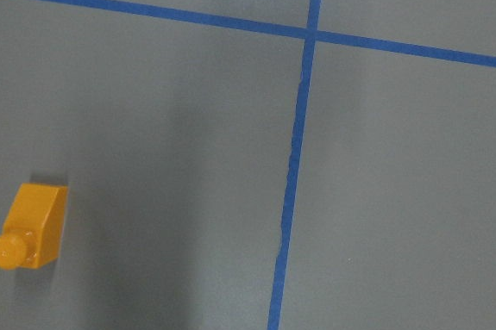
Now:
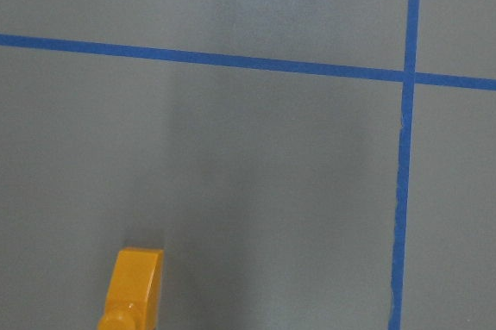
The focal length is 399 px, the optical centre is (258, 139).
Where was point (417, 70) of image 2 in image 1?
[318, 28]
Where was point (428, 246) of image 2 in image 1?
[317, 192]
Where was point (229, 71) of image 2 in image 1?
[139, 20]
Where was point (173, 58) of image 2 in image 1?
[85, 4]
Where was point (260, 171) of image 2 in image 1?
[165, 116]
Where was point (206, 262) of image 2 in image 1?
[109, 199]
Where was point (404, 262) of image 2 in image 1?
[294, 205]
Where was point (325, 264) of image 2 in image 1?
[221, 205]
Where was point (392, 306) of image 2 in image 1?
[281, 244]
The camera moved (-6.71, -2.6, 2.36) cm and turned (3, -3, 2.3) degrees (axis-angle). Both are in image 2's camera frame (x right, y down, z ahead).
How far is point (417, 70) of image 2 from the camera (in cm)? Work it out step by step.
In image 1: (318, 28)
Lens distortion: small
Corrected for the turn = (318, 28) rotated by (-3, 3, -2.3) degrees = (335, 47)
Disparity in x = 335 - 417 = -82 px
Pixels from centre = 335 - 258 = 77 px
Depth = (focal length * move right - pixels from centre * move ahead) / disparity = (399 * (-6.71) - 77 * 2.36) / (-82) = (-2677.29 - 181.72) / (-82) = -2859.01 / (-82) = 34.9 cm
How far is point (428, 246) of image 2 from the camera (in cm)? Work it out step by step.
In image 1: (317, 192)
Lens distortion: small
Corrected for the turn = (317, 192) rotated by (-3, 3, -2.3) degrees = (342, 211)
Disparity in x = 342 - 428 = -86 px
Pixels from centre = 342 - 258 = 84 px
Depth = (focal length * move right - pixels from centre * move ahead) / disparity = (399 * (-6.71) - 84 * 2.36) / (-86) = (-2677.29 - 198.24) / (-86) = -2875.53 / (-86) = 33.4 cm
